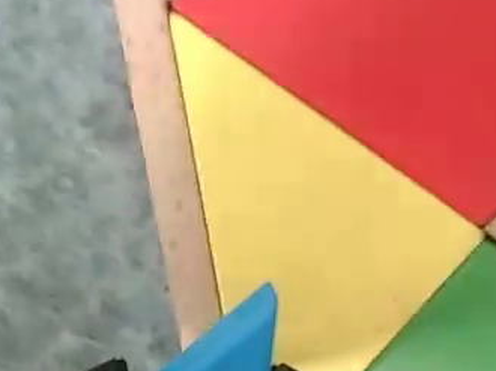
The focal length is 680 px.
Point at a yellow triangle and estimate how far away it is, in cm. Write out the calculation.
Pixel: (310, 214)
Endpoints: (216, 279), (330, 122)
Apparent size = sqrt((330 - 216)^2 + (279 - 122)^2) = 194 px
Actual size: about 4.1 cm
Depth = focal length * actual size / apparent size = 680 * 4.1 / 194 = 14.4 cm
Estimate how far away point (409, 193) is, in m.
0.131
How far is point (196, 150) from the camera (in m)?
0.144
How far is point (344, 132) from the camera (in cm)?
13.3
